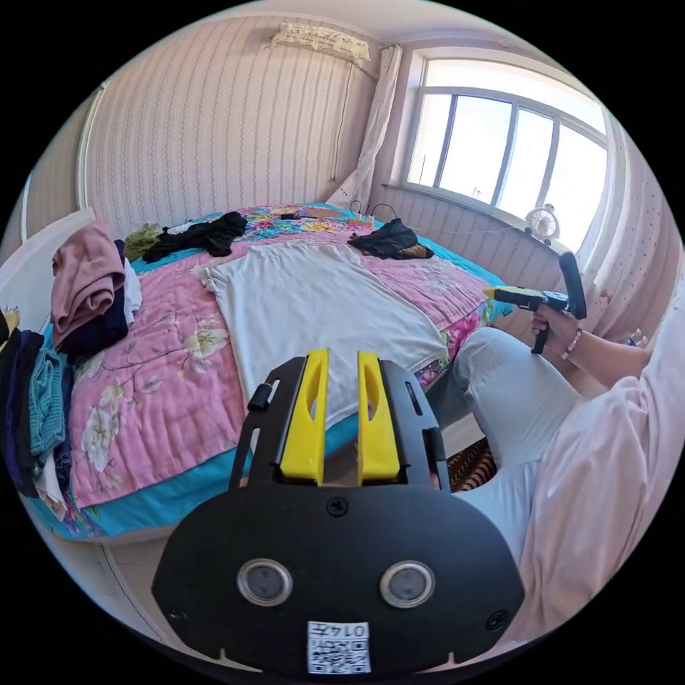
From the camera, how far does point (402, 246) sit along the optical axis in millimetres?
913

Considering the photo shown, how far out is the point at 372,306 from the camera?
1.835 ft

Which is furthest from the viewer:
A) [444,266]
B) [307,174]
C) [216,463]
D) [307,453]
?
[307,174]

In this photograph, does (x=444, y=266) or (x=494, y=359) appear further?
(x=444, y=266)

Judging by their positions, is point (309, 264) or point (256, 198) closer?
point (309, 264)

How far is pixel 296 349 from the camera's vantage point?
0.40 meters

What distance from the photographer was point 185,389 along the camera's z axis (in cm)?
29.9

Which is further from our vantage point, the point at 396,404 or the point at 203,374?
the point at 203,374

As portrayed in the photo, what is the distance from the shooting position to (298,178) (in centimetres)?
172.5

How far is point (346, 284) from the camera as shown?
62.9 cm

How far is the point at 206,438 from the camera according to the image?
10.22 inches

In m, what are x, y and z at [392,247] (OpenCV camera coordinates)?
(0.231, -0.500, 0.896)

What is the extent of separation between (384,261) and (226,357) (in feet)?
2.46

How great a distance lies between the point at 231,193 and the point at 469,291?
7.319 feet

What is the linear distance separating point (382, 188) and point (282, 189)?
118.8 cm

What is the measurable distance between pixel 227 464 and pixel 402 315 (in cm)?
53.3

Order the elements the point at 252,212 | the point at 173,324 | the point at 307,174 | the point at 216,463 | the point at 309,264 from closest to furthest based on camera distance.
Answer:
the point at 216,463 < the point at 173,324 < the point at 309,264 < the point at 252,212 < the point at 307,174

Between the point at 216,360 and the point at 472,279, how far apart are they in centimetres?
112.1

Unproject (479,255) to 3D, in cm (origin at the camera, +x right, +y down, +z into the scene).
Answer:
(123.9, -86.5, 149.9)

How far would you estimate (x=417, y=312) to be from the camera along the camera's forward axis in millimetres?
570

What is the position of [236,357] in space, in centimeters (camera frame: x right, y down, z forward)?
(-21.7, 1.6, 36.5)

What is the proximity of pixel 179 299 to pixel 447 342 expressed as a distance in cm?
83.1

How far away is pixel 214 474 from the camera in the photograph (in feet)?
0.81
